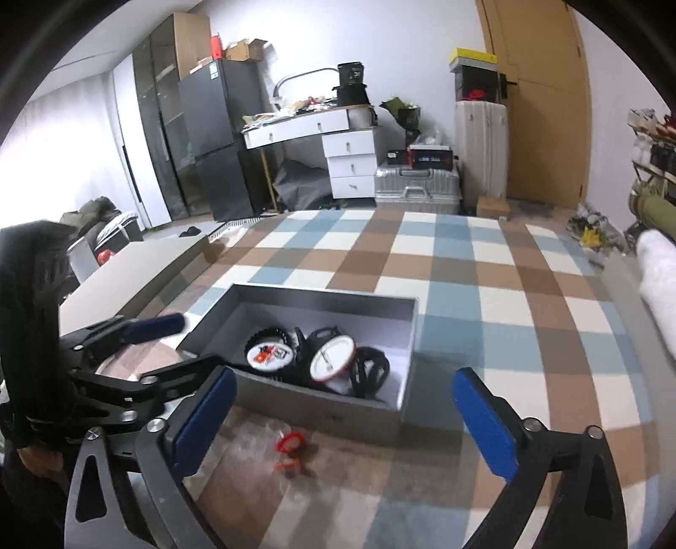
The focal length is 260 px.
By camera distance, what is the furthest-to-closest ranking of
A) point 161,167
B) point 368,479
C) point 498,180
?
point 161,167 > point 498,180 > point 368,479

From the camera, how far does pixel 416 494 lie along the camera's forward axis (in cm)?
13.1

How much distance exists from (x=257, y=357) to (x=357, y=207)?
1.638 metres

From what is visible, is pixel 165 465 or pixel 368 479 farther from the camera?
pixel 368 479

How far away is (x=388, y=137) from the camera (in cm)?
168.1

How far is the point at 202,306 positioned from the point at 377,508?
0.333 metres

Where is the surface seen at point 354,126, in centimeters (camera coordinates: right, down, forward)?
(5.0, -103.6, 138.0)

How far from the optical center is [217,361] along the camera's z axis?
0.416 ft

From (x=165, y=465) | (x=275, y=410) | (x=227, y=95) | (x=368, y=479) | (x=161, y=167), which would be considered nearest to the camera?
(x=165, y=465)

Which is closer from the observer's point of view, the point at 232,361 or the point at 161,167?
the point at 232,361

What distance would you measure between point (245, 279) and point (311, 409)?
0.274 meters

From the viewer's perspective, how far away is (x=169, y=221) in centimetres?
239.0

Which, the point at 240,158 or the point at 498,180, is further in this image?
the point at 240,158

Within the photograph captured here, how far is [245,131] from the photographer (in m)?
1.546

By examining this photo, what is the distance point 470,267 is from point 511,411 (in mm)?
291

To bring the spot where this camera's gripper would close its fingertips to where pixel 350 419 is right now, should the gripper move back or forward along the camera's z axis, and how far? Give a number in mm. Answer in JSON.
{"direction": "forward", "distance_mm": 19}

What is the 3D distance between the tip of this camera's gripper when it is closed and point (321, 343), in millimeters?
84

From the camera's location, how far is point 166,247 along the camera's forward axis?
1.449 feet

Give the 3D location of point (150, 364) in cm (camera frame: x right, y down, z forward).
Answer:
(-24.6, 8.9, 25.1)

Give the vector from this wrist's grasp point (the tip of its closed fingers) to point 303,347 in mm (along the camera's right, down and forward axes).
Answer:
(-36, 7, 75)

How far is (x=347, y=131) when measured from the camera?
139.7 cm

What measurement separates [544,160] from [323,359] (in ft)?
7.335

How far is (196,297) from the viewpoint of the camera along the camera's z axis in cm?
35.7

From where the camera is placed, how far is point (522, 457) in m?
0.049

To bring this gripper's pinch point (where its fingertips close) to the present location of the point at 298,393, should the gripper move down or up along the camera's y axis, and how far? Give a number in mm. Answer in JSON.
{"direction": "down", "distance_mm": 23}

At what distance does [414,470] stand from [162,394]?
164 mm

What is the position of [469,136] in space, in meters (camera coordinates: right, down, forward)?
(0.693, -0.888, 1.152)
